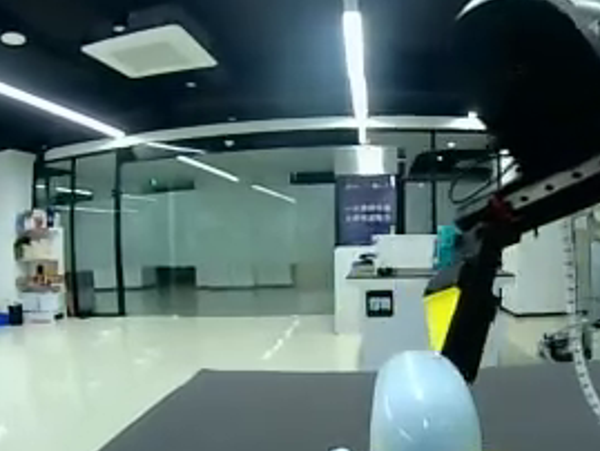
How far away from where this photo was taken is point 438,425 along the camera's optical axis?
0.085 metres

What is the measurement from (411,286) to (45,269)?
429.8 cm

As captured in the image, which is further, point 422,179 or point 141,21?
point 422,179

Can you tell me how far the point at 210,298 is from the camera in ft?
16.355

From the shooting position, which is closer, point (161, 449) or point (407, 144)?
point (161, 449)

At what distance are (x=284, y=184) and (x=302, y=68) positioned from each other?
137.3 cm

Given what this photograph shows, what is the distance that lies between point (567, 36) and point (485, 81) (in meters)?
0.042

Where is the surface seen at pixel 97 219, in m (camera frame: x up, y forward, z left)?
(0.135, 5.401, 2.518)

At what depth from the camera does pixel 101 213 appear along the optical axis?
5.402 metres

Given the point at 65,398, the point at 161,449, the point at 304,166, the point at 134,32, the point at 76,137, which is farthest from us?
the point at 76,137

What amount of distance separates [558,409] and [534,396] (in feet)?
0.225

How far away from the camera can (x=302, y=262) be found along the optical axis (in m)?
4.830

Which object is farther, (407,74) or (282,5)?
(407,74)

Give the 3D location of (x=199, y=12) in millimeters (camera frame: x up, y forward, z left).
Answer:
(1510, 3100, 804)

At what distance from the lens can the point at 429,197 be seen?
4.315m

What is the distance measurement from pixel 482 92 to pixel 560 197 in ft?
0.197

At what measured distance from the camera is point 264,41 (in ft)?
11.632

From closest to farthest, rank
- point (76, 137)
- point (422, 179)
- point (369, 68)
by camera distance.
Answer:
point (369, 68)
point (422, 179)
point (76, 137)

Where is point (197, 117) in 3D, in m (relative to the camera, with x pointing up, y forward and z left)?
(1.197, 5.094, 1.186)

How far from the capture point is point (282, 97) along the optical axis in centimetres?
460.9

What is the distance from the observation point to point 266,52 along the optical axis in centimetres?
372.0

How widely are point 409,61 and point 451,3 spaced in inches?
36.09

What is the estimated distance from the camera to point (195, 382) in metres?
0.770
